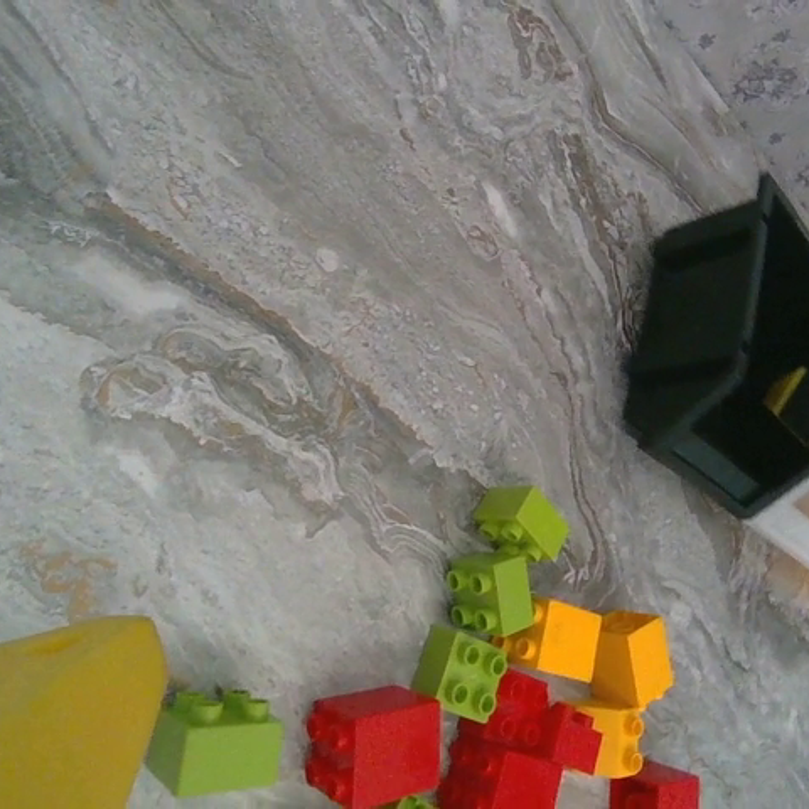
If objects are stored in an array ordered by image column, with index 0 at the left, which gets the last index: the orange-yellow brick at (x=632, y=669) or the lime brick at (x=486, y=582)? the orange-yellow brick
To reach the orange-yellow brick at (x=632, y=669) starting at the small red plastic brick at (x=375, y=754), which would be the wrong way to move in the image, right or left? left
